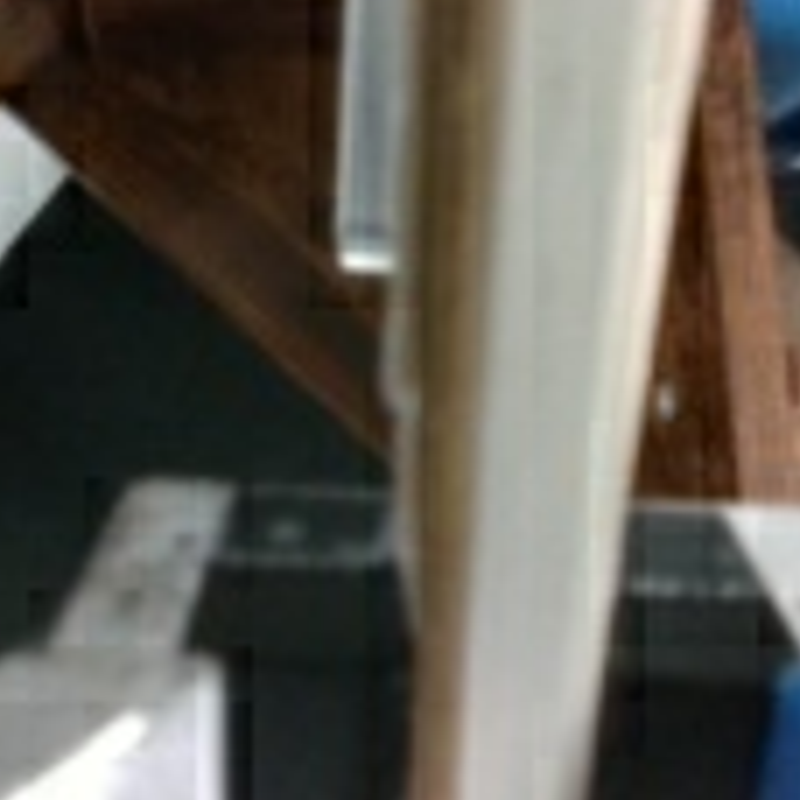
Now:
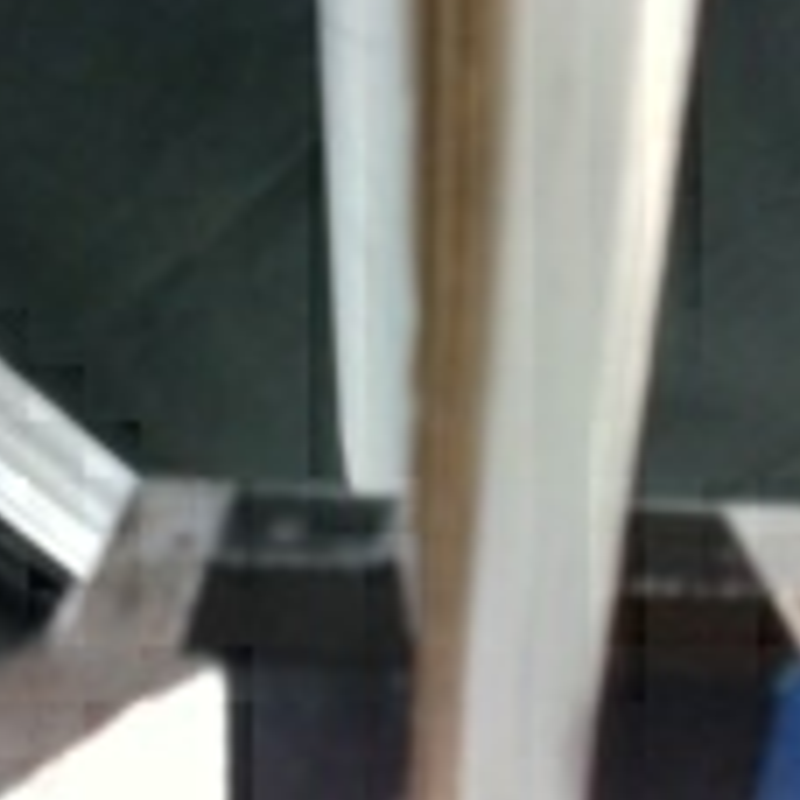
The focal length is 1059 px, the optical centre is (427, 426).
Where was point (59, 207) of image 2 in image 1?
out of view
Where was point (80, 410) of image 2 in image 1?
out of view
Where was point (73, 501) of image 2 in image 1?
out of view
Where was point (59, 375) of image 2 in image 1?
out of view
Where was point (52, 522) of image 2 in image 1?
out of view
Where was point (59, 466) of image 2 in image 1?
out of view
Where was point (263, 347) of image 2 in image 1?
out of view
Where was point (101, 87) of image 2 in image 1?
out of view
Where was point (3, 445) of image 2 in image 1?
out of view
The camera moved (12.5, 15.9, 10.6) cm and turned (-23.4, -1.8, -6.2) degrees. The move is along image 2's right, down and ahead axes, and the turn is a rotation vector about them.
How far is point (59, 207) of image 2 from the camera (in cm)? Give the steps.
In image 1: out of view, so can't triangulate
Estimated depth ≈ 62.8 cm
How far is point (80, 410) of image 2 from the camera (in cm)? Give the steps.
In image 1: out of view, so can't triangulate
Estimated depth ≈ 71.2 cm
